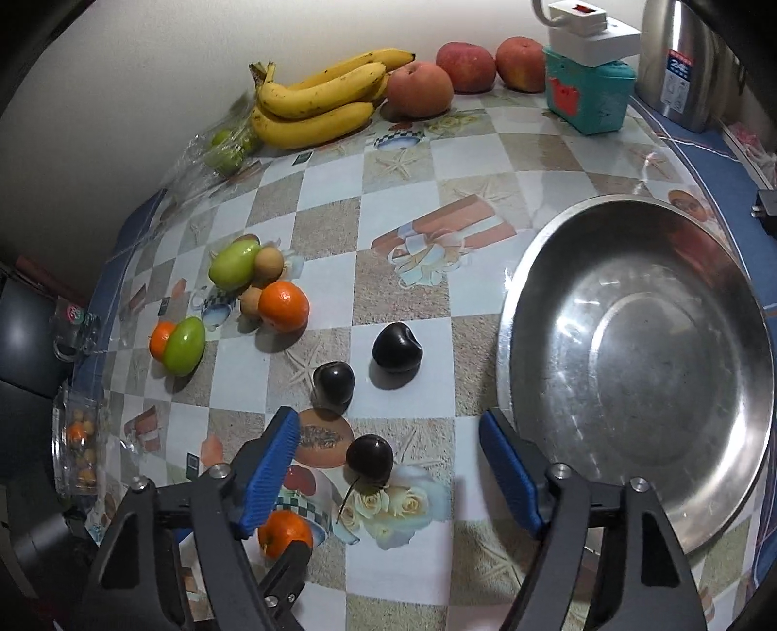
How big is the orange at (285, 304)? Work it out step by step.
Real span ~ 3.2 cm
Opposite edges: (271, 325), (297, 287)
Span in pixels = sqrt((297 - 271)**2 + (325 - 287)**2) = 46 px
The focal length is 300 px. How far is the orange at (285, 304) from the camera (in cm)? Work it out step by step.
Depth = focal length * real span / span in pixels = 300 * 3.2 / 46 = 20.9 cm
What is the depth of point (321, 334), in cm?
21.0
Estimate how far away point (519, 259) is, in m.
0.18
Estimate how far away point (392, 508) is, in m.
0.16
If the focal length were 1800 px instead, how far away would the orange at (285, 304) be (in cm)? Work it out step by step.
Depth = focal length * real span / span in pixels = 1800 * 3.2 / 46 = 125.2 cm
